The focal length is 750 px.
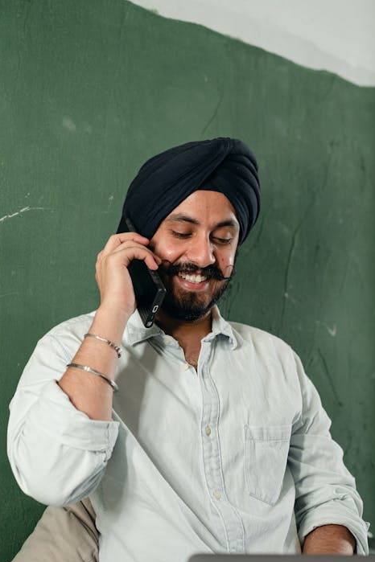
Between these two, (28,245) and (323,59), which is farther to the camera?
(323,59)

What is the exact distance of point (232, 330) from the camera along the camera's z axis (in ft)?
5.28

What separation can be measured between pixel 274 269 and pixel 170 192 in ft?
2.19

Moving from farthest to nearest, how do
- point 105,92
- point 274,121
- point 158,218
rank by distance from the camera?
point 274,121
point 105,92
point 158,218

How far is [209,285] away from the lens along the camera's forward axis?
5.11 ft

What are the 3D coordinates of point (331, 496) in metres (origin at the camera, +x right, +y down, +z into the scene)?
(0.30, 0.45, 1.52)

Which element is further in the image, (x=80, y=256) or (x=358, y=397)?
(x=358, y=397)

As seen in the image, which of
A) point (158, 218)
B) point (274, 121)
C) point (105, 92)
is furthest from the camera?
point (274, 121)

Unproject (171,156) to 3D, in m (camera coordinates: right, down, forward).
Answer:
(-0.03, -0.25, 1.53)

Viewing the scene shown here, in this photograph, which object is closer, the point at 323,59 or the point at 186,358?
the point at 186,358

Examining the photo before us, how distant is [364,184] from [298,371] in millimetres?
894

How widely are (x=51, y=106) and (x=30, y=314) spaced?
18.2 inches

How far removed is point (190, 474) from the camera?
4.54 feet

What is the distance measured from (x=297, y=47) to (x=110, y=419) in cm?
138

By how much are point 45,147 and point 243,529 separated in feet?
3.02

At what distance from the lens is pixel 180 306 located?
1.56 metres

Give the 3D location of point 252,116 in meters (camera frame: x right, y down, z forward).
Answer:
(0.18, -0.44, 2.09)

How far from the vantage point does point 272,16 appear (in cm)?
216

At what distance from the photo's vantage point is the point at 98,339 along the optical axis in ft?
4.30

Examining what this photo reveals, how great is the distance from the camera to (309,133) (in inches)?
87.4

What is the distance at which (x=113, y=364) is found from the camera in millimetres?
1291

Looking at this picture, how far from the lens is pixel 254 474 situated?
1437 mm

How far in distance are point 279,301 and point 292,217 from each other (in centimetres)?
25
